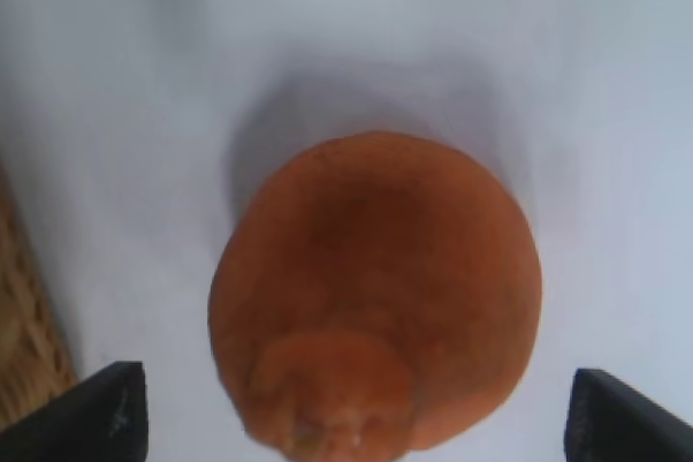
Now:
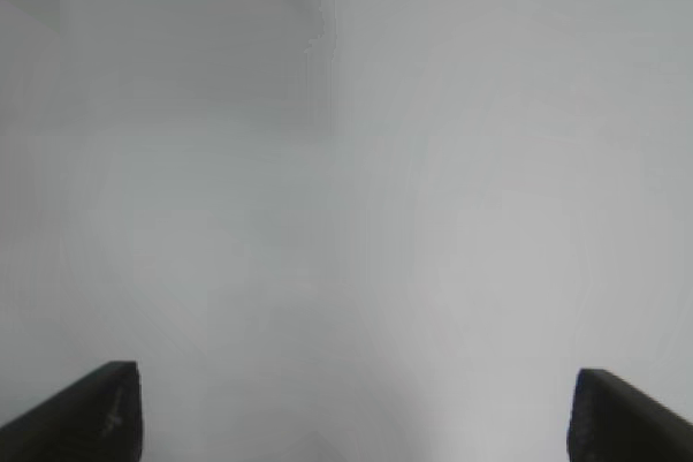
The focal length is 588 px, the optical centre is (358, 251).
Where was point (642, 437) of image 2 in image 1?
on the gripper
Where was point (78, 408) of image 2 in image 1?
on the gripper
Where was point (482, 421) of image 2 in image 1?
out of view
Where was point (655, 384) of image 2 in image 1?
out of view
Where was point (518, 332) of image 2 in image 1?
out of view
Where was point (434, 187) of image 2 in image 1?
out of view
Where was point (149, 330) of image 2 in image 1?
out of view
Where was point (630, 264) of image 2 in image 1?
out of view
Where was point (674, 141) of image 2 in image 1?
out of view
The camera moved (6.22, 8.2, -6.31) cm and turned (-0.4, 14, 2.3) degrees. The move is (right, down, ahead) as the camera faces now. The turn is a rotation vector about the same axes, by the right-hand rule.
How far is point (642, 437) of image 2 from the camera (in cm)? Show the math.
In image 1: it moves with the camera, so can't triangulate
Depth by eye ~ 9.6 cm
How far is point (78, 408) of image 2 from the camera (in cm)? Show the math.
In image 1: it moves with the camera, so can't triangulate
Depth by eye ~ 9.6 cm
